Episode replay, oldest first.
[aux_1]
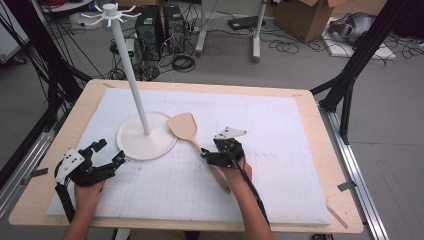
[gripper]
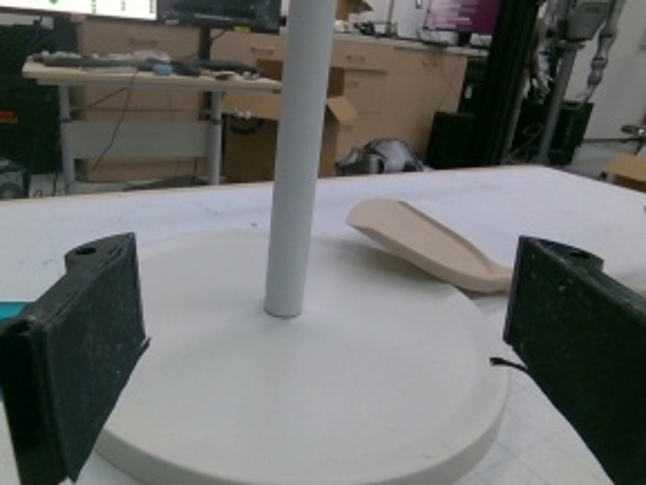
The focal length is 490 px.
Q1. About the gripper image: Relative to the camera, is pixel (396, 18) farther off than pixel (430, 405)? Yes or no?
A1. Yes.

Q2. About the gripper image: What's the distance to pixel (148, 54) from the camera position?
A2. 1.75 m.

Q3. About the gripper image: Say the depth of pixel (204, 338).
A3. 0.21 m.

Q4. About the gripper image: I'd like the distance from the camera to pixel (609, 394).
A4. 0.08 m.

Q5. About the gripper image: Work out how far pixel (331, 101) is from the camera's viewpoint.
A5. 2.37 m.

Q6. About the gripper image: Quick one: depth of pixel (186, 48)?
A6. 2.27 m.

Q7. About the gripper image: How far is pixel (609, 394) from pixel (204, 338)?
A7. 0.16 m.

